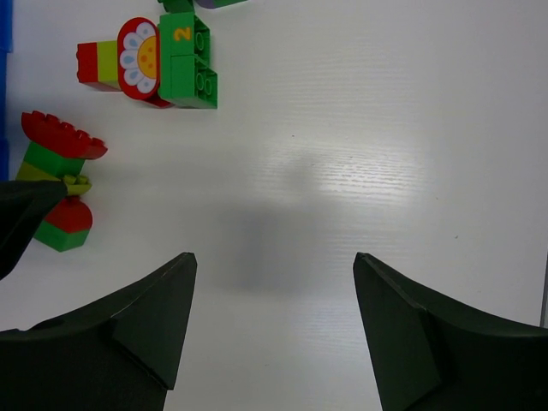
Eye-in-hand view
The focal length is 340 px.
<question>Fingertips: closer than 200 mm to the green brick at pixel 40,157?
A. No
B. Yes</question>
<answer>A</answer>
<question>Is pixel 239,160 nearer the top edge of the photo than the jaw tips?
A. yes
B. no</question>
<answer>A</answer>
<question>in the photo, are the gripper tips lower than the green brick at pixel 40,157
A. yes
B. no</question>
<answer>A</answer>
